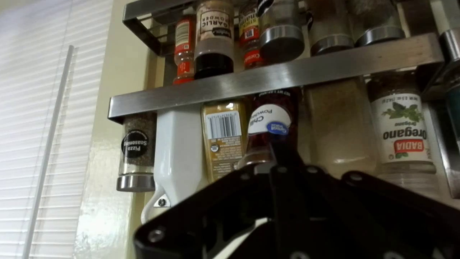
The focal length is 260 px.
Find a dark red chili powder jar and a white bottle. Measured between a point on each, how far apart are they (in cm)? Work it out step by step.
Dark red chili powder jar: at (267, 115), depth ~ 21.2 cm
White bottle: at (179, 143), depth ~ 26.1 cm
Offset across the image ~ 8.4 cm
Depth offset = 26.1 - 21.2 = 4.9 cm
Distance = sqrt(offset across the image**2 + depth offset**2) = sqrt(8.4**2 + 4.9**2) = 9.7 cm
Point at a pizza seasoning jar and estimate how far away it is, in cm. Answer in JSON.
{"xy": [138, 148], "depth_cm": 27.7}
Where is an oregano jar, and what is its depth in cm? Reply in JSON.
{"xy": [402, 125], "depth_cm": 21.3}
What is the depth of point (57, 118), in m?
0.565
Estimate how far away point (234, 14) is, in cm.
32.2
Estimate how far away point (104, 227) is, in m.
0.323
